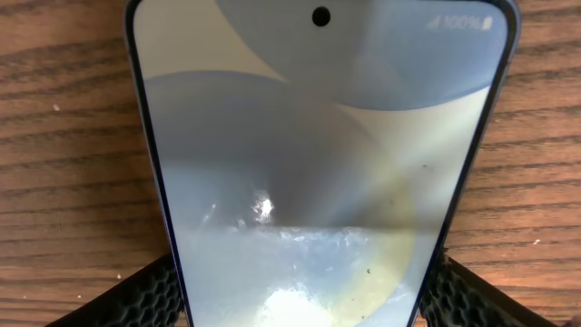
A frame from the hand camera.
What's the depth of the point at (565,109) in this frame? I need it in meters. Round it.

0.07m from the camera.

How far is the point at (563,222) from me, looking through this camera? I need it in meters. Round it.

Roughly 0.09m.

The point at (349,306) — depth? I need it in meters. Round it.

The point at (349,306) sits about 0.09m away.

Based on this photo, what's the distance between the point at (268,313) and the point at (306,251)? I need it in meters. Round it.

Roughly 0.03m.

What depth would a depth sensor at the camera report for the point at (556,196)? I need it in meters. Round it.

I'd estimate 0.08m.

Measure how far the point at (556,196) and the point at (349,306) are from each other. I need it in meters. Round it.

About 0.07m apart.

